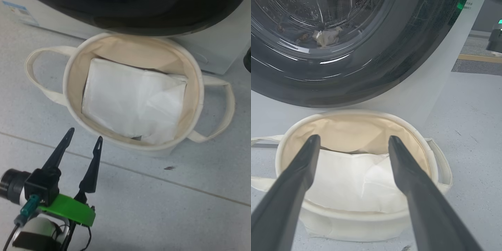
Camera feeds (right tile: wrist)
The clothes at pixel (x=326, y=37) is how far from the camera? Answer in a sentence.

Seen from the camera, the clothes at pixel (x=326, y=37) lies at a depth of 365 mm.

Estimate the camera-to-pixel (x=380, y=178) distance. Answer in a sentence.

Along the camera's viewing axis, pixel (x=380, y=178) is 458 mm out.

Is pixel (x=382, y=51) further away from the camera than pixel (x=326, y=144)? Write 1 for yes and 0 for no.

0

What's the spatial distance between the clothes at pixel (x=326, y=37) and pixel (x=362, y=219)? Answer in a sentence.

Measured in 3D, the distance from the clothes at pixel (x=326, y=37) to pixel (x=362, y=219) is 366 mm.

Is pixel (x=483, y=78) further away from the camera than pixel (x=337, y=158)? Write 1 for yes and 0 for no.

1

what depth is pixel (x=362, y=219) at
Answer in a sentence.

From the lens, pixel (x=362, y=219) is about 257 mm away.

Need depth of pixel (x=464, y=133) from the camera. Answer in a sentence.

The estimated depth of pixel (x=464, y=133) from the camera is 741 mm.

